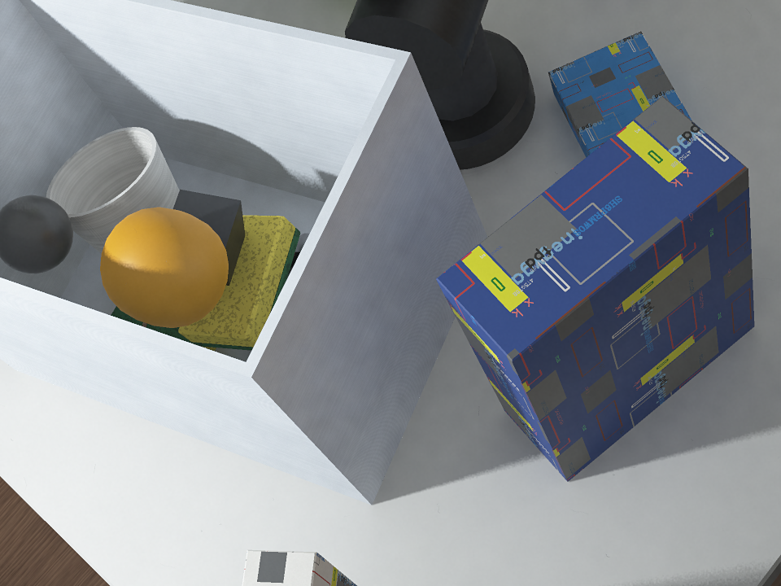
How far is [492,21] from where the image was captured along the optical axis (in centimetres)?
97.5

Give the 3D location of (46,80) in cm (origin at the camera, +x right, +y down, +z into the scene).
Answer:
(-23.6, -14.6, 88.7)

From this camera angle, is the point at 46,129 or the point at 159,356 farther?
the point at 46,129

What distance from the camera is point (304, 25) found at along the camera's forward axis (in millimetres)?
1021

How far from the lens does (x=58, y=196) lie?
34.79 inches

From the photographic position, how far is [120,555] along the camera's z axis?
863 millimetres

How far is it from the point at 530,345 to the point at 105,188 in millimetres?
399

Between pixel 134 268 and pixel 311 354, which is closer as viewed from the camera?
pixel 311 354

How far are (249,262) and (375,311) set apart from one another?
0.131 meters

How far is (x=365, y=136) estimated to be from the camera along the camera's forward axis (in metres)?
0.687

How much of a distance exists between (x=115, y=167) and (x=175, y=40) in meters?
0.143

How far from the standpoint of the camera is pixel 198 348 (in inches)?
25.86

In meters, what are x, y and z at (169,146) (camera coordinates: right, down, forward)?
(-0.165, -0.110, 0.969)

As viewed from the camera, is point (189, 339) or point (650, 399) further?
point (189, 339)

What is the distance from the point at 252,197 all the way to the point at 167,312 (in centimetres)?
22.3

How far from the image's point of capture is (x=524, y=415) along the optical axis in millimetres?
754

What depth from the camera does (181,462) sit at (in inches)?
34.70
